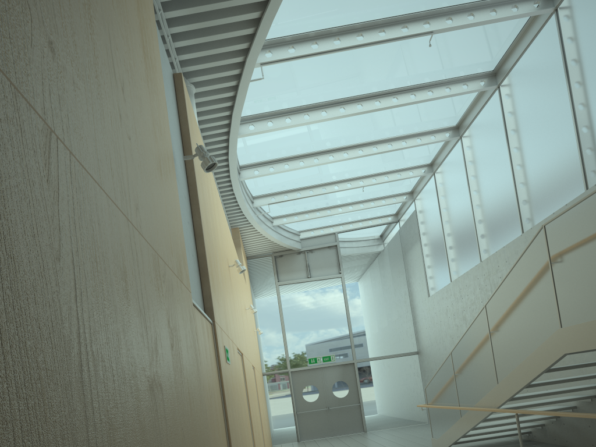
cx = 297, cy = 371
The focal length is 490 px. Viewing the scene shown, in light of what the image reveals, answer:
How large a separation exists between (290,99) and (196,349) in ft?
21.1

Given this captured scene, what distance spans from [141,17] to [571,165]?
616cm

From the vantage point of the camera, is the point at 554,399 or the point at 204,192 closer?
the point at 204,192

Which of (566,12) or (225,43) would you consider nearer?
(225,43)

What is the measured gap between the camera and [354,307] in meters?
14.8

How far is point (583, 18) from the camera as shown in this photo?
238 inches

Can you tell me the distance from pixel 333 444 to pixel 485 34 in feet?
28.8

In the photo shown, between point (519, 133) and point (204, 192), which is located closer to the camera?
point (204, 192)

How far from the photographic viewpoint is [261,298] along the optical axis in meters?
14.8

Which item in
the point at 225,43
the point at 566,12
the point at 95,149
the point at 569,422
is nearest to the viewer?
the point at 95,149

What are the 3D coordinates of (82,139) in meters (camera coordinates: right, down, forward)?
(-0.58, -0.62, 1.33)

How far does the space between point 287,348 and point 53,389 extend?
13779 millimetres

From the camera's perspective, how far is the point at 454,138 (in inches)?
391

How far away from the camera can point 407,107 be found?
876 cm

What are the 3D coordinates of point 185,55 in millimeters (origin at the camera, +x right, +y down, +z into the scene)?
(-1246, -3512, 5497)

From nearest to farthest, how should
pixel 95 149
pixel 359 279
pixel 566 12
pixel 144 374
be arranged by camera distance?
pixel 95 149
pixel 144 374
pixel 566 12
pixel 359 279

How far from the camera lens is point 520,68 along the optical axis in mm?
7536

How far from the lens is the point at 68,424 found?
998 millimetres

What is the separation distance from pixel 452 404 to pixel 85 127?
7364mm

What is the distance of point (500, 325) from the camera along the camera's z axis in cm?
590

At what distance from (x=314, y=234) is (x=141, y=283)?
1374 centimetres

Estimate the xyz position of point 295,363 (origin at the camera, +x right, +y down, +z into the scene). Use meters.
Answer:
(-0.08, -0.24, 14.69)

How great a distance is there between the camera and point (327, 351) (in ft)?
48.4
